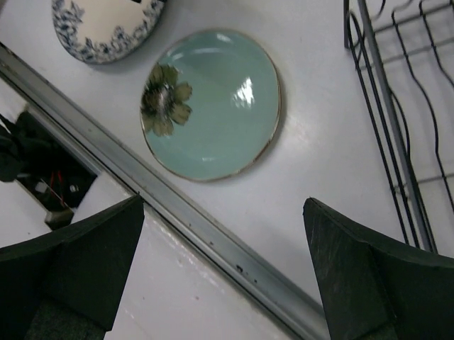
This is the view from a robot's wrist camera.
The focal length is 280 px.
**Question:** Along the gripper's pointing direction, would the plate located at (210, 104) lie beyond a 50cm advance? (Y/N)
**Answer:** N

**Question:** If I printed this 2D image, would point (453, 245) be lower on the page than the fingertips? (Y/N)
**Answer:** Y.

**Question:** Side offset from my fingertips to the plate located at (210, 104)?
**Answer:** I'd say 26mm to the left.

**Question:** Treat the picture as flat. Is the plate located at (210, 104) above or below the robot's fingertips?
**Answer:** In the picture, the plate located at (210, 104) is above the robot's fingertips.

